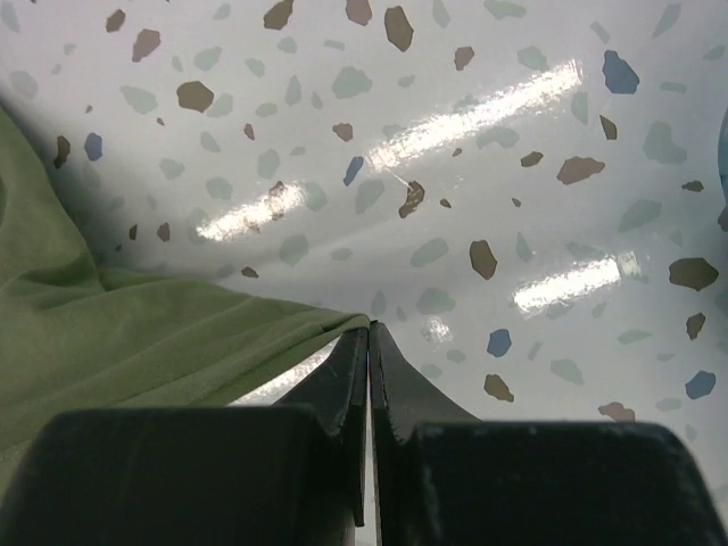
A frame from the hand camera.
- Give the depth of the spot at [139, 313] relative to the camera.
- 10.1 in
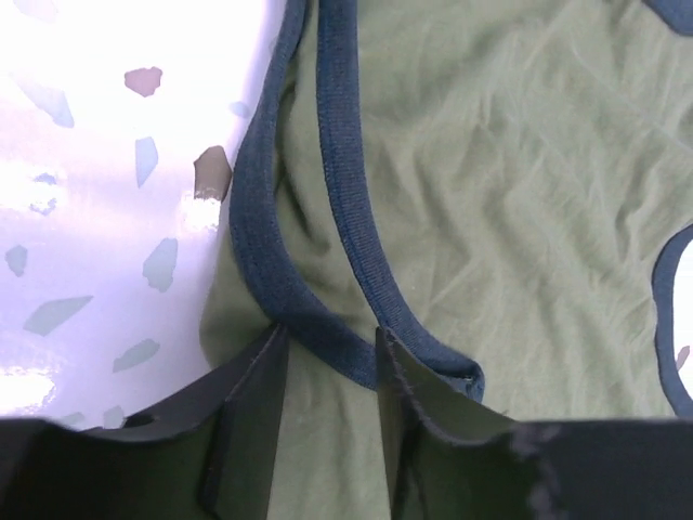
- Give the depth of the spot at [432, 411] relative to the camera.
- 3.0 in
